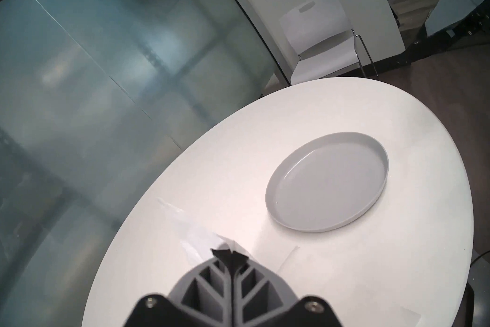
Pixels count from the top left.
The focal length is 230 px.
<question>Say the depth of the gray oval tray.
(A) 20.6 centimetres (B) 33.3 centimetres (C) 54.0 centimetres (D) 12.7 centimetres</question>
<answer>(B)</answer>
